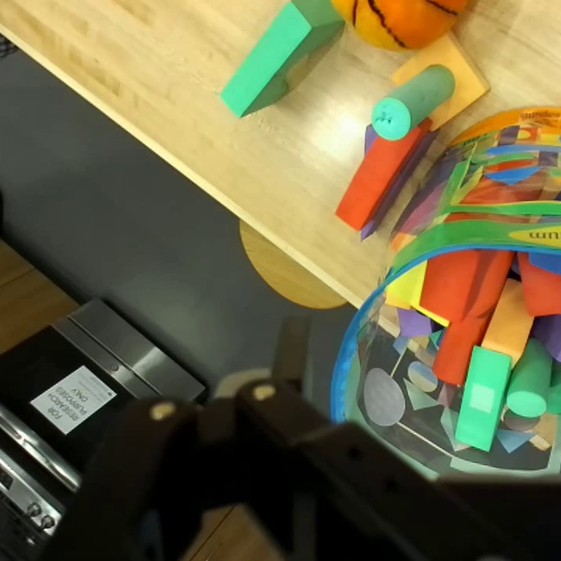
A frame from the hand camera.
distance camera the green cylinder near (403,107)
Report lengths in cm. The depth is 48.8 centimetres.
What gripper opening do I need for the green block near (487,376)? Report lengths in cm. roughly 3.9 centimetres
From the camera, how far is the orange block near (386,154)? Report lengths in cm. Maybe 59.8 centimetres.
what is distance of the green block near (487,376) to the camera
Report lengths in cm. I'd estimate 55.9 centimetres.
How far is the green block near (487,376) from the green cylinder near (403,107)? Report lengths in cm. Around 26.7 centimetres.
